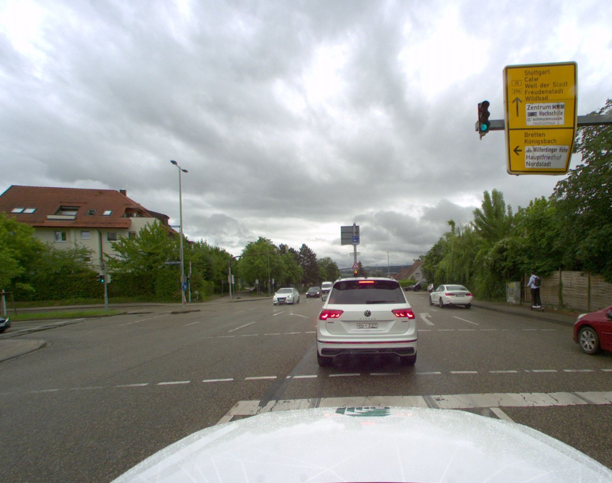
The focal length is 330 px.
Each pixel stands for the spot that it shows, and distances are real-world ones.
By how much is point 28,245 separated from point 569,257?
44.4 metres

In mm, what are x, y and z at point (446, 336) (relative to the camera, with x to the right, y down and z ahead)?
(3946, 2619, 8550)

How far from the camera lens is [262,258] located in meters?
61.2

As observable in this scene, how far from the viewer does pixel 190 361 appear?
7.29 metres

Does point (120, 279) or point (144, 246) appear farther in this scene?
point (144, 246)

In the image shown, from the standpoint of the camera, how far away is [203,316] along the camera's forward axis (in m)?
20.5

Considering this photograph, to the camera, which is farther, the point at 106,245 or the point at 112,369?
the point at 106,245

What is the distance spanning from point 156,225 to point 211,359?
35.3 m

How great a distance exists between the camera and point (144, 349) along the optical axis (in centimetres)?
945

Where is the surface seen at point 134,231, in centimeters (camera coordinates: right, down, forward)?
(-2039, -89, 4490)

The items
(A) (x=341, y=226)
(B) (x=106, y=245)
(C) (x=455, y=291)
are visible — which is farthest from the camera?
(B) (x=106, y=245)

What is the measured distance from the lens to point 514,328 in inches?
389

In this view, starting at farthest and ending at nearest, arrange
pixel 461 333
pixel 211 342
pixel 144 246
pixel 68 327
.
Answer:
pixel 144 246 > pixel 68 327 > pixel 211 342 > pixel 461 333

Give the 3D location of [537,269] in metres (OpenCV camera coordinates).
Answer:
(11.26, 1.31, 14.49)

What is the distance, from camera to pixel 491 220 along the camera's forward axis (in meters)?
21.6

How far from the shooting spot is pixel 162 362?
7.34 m

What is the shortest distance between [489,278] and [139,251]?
38.4 meters

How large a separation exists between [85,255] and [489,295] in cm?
4055

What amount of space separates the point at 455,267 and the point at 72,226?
42.9 meters

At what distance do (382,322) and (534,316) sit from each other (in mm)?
11885

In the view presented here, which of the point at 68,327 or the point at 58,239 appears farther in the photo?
the point at 58,239

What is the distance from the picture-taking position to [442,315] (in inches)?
563

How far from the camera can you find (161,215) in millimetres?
53015
